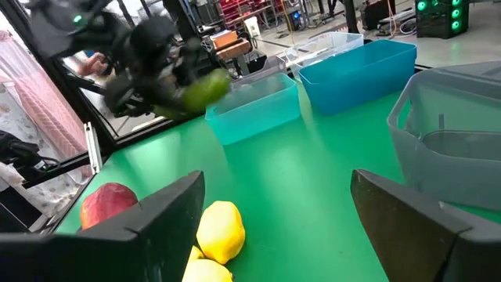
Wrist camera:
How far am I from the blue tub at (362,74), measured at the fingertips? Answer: approx. 42.8 centimetres
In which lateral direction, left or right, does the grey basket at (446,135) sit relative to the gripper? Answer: right
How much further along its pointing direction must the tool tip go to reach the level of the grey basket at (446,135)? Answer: approx. 22.1 centimetres
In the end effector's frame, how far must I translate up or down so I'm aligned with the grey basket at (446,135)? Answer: 5.4 centimetres down
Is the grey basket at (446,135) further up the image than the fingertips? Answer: yes
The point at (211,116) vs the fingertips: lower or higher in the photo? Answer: higher
